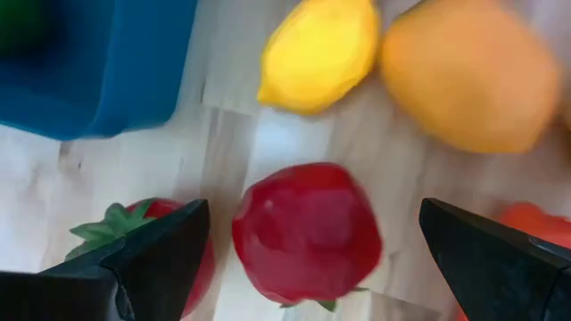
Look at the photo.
The lateral move that lines the hand up with the blue tray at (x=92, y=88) is 14.0 centimetres left.
From the hand camera's perspective, the red fruit at (x=308, y=243) is offset from the gripper centerline by 1.4 centimetres down.
The forward offset of the blue tray from the gripper's fingertips along the approach axis is 9.7 centimetres.
The alignment correction needed for the lemon at (x=318, y=56) in the gripper frame is 0.3 centimetres right and 5.6 centimetres up.
To be in line with the red fruit at (x=308, y=243), the fingertips should slide 0.2 centimetres left.
